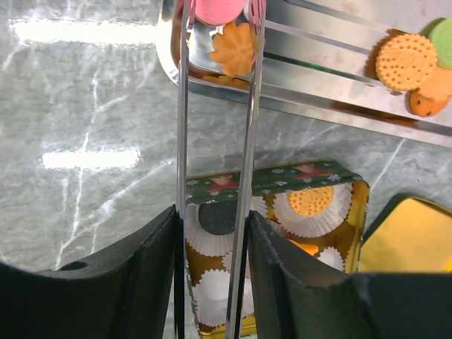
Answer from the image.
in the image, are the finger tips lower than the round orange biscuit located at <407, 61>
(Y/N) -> Y
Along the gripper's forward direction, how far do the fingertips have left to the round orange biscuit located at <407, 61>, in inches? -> 6.2 in
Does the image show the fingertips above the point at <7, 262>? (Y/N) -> Y
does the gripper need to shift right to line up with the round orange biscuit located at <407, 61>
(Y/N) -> Y
